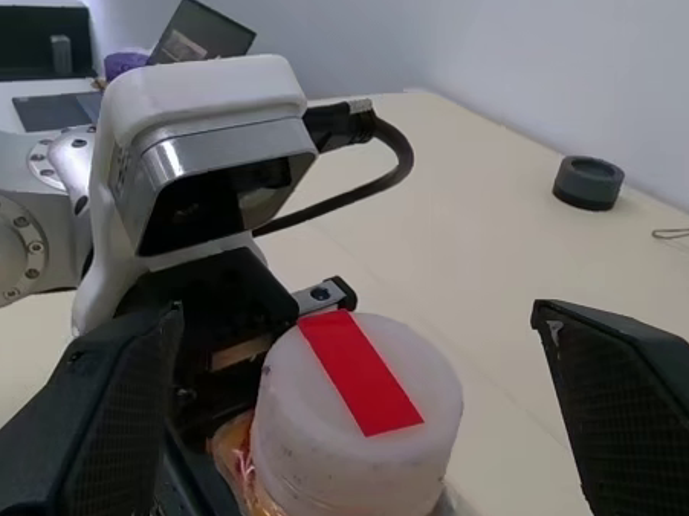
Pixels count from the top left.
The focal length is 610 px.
Query: How far back is the surface at <216, 246> relative to the surface at <135, 180>, as seen by the camera? (Unit: centimeters) A rough figure will do. Don't use digits.
Result: four centimetres
Query: how much behind the surface at <630, 509> is the surface at <295, 136>
(Unit: centimeters) A rough figure will do. Don't use digits.
Result: six centimetres
Query: What distance is the surface at <205, 417> from the camera at? (Unit: centimeters) A rough figure will do. Don't use digits.
Result: fifteen centimetres
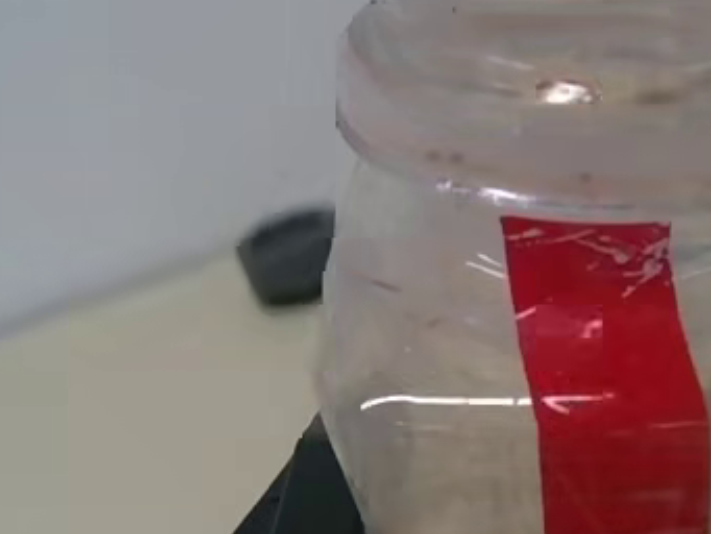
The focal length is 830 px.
Query: What distance is the surface at <586, 426> from the camera at? (Unit: centimeters) A rough figure will do. Don't use digits.
Result: six centimetres
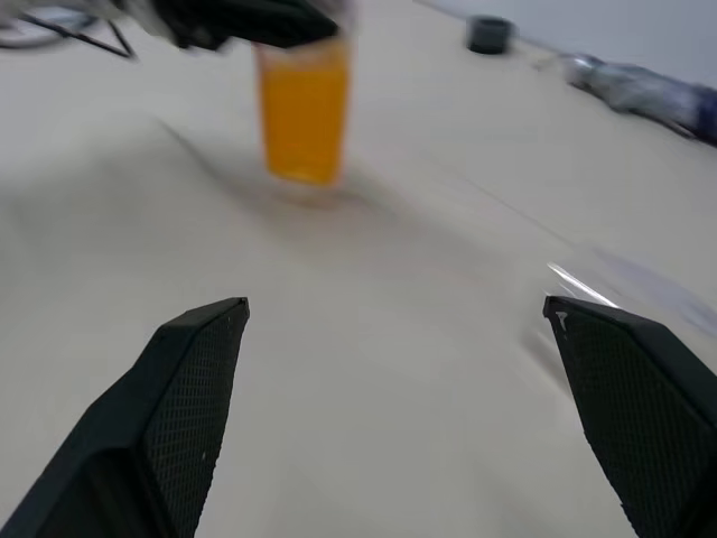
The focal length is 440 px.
Query: What distance is the surface at <616, 334> from the camera at? (Unit: centimeters) A rough figure will do. Don't use digits.
Result: eight centimetres
